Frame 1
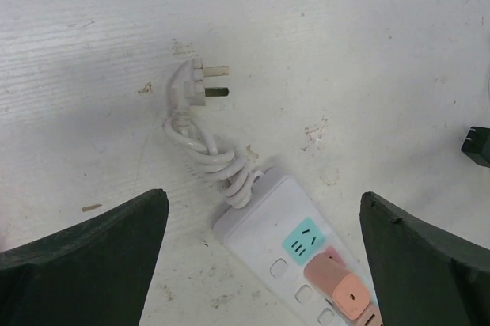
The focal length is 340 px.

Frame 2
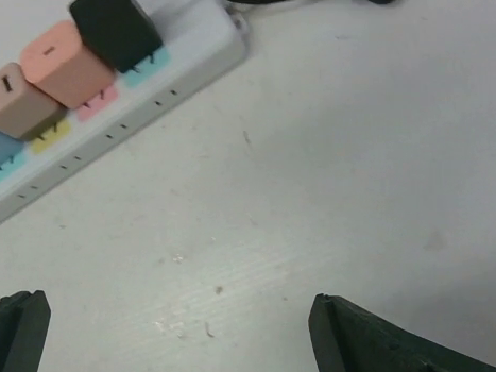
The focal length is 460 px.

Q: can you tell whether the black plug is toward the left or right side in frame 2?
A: left
